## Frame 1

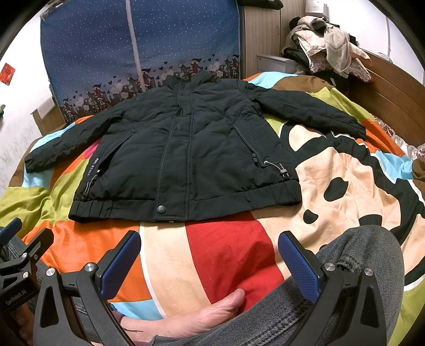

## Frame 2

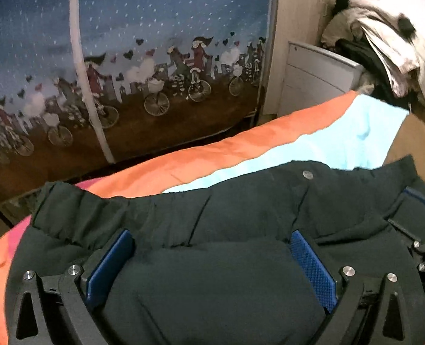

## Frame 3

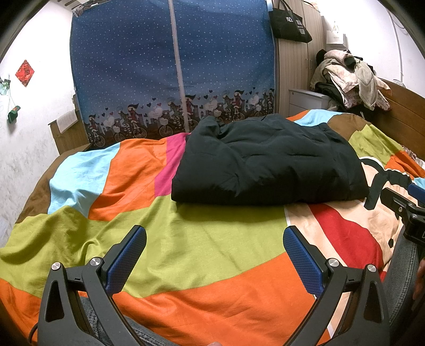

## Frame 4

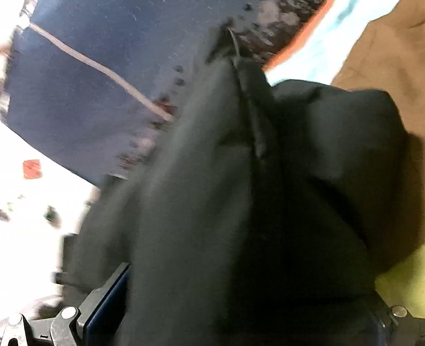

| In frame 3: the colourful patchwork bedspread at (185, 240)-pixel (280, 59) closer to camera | the colourful patchwork bedspread at (185, 240) |
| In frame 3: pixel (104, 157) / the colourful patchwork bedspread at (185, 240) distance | 40 cm |
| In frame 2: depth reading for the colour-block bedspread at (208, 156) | 29 cm |
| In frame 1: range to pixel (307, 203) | 27 cm |
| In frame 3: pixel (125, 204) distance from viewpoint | 35 cm |
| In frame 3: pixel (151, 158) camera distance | 49 cm |
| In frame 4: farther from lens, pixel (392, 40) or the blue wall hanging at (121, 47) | the blue wall hanging at (121, 47) |
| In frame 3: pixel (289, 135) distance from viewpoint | 34 cm |
